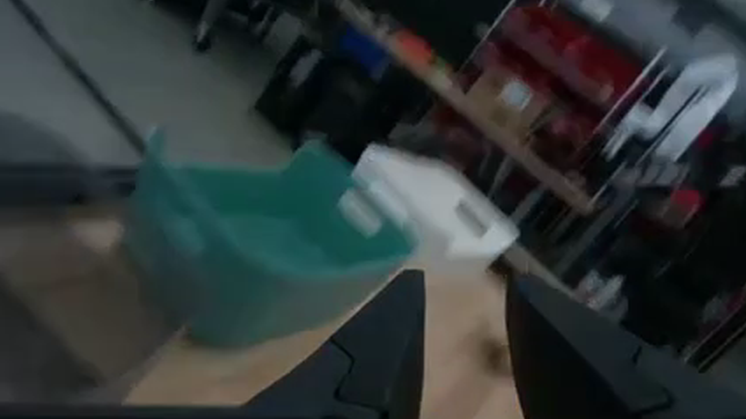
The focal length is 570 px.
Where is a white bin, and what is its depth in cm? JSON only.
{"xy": [419, 178], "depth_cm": 70.0}
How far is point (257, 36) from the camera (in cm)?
476.9
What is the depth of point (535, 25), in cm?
402.7
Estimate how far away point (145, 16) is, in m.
3.48
